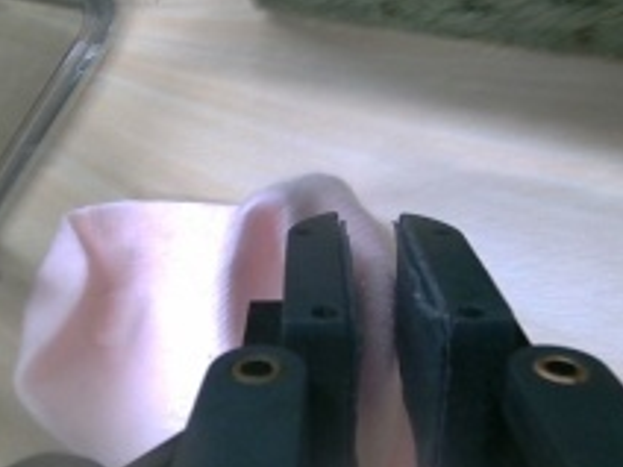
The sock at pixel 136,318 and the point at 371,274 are 0.106 m apart.
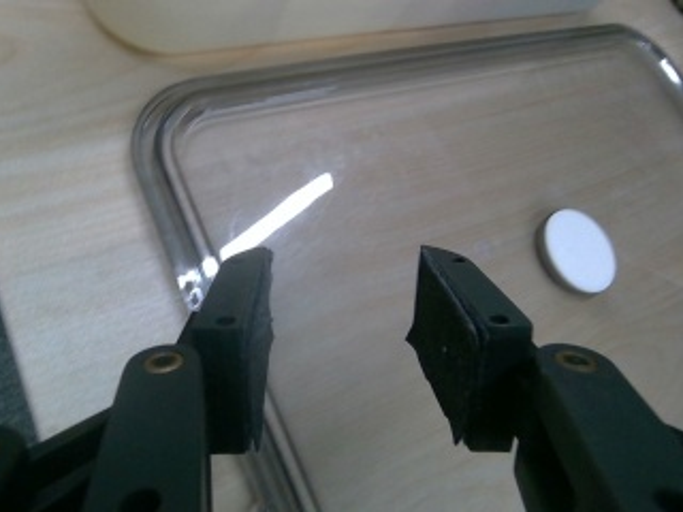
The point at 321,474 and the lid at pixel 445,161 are 0.124 m apart.
